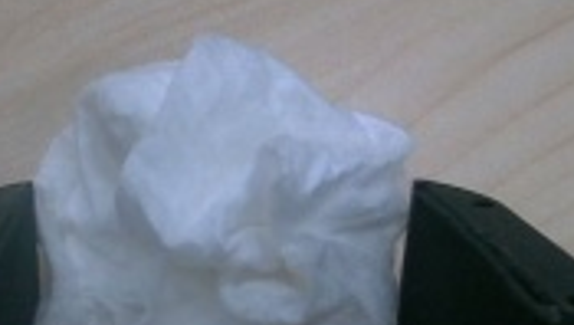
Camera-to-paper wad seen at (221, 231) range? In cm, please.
About 8.4 centimetres.
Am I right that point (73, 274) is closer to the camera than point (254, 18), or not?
yep
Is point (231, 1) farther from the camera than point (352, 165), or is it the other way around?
Point (231, 1), I'd say.
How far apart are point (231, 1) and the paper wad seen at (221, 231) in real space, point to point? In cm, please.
That's roughly 7.0 centimetres.
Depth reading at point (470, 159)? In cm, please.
Depth: 14.0 centimetres.
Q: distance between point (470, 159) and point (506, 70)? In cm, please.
Best guess: 2.2 centimetres.
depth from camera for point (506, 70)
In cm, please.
Around 15.0 centimetres.
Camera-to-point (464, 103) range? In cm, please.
The camera is 14.5 centimetres from point (464, 103).
